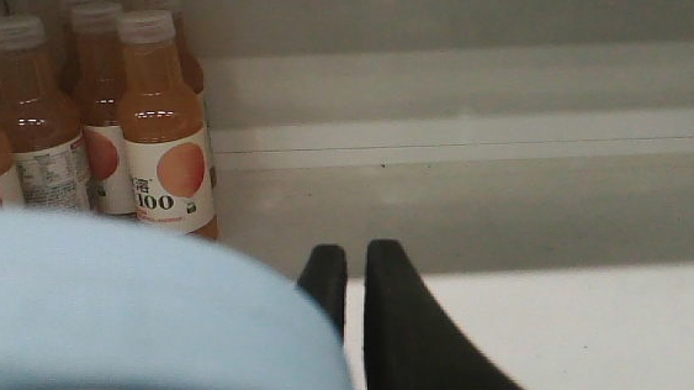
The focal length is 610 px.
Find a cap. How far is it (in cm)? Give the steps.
Pixel: (142, 27)
Edge pixels: (119, 29), (173, 23)
Apparent size = sqrt((173 - 119)**2 + (29 - 23)**2) = 54 px
Real size ~ 3.8 cm
Distance = focal length * real size / apparent size = 610 * 3.8 / 54 = 42.9 cm
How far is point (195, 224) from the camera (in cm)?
49.4
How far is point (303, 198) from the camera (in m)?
0.56
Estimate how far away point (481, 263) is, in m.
0.47
